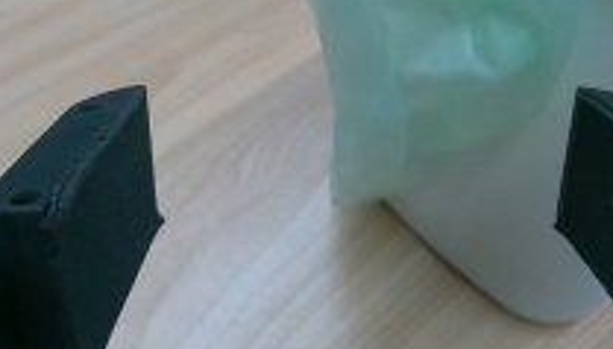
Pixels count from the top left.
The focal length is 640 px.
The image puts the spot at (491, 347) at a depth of 9 inches.
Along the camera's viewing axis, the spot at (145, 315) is 10 inches out.
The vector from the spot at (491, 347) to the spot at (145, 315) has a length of 5 inches.
